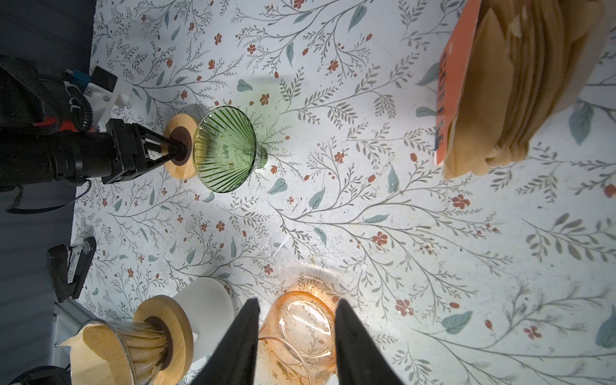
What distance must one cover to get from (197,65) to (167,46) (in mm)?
91

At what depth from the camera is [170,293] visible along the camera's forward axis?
396mm

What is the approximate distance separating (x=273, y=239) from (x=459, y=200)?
232 millimetres

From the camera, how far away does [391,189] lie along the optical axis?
0.26 metres

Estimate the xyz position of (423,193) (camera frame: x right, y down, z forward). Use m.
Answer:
(0.142, 0.006, 0.242)

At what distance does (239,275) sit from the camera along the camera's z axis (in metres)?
0.34

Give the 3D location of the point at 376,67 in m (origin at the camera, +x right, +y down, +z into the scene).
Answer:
(0.097, -0.138, 0.264)

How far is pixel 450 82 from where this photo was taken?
189 millimetres

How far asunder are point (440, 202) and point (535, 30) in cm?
14.8

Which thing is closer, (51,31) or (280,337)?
(280,337)

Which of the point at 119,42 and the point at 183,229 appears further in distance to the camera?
the point at 119,42

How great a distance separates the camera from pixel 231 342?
67 millimetres

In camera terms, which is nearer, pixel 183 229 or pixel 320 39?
pixel 320 39

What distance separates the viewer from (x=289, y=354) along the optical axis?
30.3 cm

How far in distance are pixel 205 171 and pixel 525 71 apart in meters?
0.30

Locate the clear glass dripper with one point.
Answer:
[143,343]

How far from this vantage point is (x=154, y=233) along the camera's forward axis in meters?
0.42

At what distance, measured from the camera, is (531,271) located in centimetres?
20.6
